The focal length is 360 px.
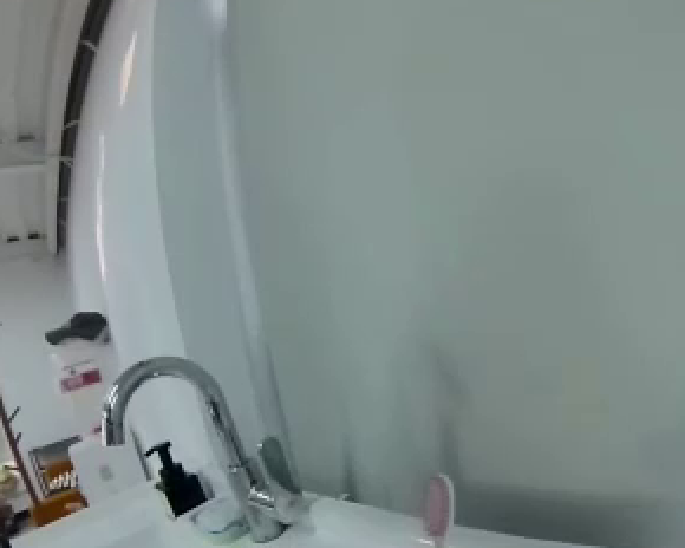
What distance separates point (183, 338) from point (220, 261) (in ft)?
0.597

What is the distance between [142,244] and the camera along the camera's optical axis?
836 mm

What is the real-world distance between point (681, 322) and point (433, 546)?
1.056ft

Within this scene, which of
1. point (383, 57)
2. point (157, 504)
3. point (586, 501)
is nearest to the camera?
point (586, 501)

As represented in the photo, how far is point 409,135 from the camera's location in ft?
1.564

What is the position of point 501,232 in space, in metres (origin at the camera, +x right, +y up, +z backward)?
(0.173, 0.052, -0.380)

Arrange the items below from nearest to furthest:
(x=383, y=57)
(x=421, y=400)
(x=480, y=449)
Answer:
(x=480, y=449) < (x=421, y=400) < (x=383, y=57)

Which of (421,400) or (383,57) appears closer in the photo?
(421,400)

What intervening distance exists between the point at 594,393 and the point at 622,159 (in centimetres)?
23.7

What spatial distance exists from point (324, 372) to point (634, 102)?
1.858 feet

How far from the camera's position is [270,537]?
0.379 m

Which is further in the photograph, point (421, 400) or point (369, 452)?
point (369, 452)

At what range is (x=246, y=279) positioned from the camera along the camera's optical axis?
30.82 inches

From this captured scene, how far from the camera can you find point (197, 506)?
54.8 centimetres

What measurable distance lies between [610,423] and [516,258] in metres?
0.205

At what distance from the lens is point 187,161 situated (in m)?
0.782

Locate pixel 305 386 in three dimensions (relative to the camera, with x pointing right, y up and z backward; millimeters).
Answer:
(-73, -204, -646)

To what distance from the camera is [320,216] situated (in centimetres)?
61.1

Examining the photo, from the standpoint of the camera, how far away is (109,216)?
3.927 ft

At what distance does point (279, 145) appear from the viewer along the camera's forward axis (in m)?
0.699

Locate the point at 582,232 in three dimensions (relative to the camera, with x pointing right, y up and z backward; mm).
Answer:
(232, 54, -315)

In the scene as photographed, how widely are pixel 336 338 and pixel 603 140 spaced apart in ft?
1.492

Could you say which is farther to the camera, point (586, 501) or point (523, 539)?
point (586, 501)
